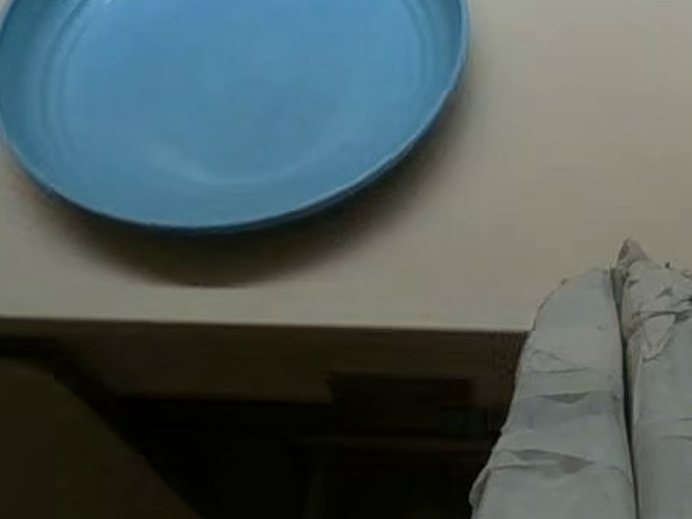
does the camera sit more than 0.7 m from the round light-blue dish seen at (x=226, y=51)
No

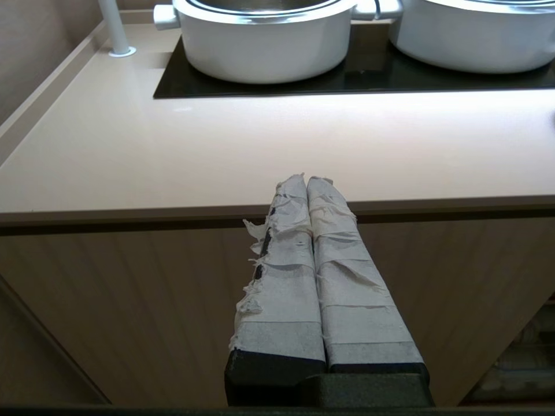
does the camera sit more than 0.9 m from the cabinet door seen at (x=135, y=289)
No

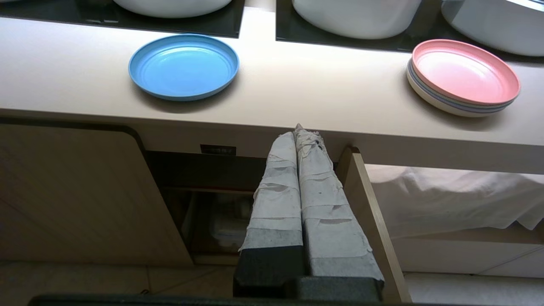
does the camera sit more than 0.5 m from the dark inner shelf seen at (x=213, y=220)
Yes

